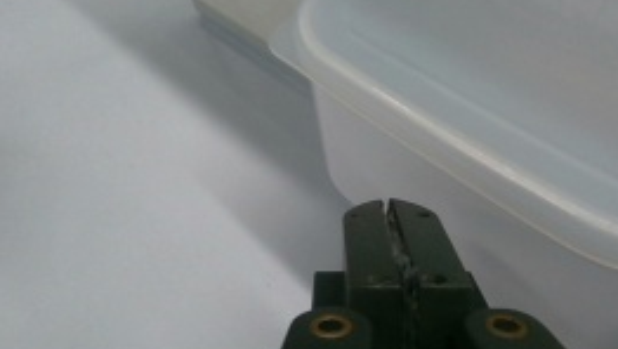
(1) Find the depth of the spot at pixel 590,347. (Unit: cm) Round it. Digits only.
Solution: 12
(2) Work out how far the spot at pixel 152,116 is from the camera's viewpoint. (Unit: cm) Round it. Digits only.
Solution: 25
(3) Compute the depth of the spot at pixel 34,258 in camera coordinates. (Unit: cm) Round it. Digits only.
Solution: 20
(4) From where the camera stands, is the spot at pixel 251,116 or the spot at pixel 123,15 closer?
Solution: spot at pixel 251,116
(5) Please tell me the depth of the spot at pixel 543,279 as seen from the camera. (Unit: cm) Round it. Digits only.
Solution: 11
